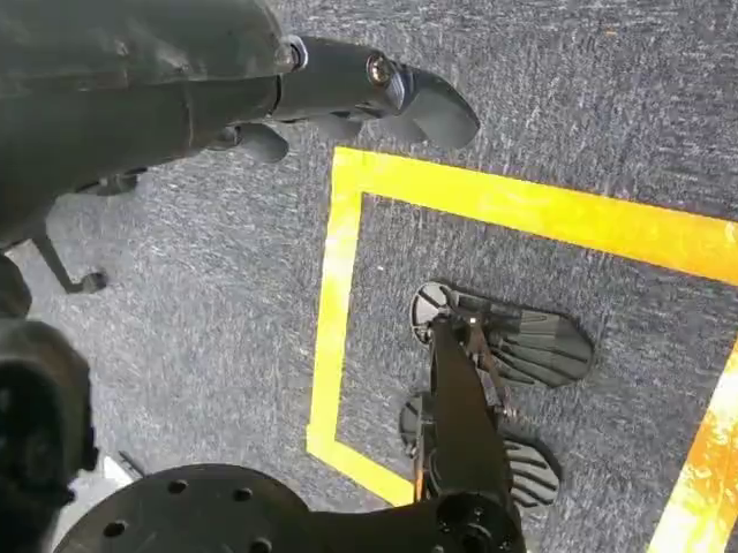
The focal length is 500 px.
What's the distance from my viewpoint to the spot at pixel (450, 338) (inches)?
18.9 in

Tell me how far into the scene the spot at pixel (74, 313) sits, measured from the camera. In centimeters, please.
101.4 cm

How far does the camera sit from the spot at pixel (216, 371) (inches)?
32.1 in

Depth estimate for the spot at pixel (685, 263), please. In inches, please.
16.7 in

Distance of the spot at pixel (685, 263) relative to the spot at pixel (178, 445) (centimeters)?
87.2 cm

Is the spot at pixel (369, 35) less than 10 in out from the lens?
nope

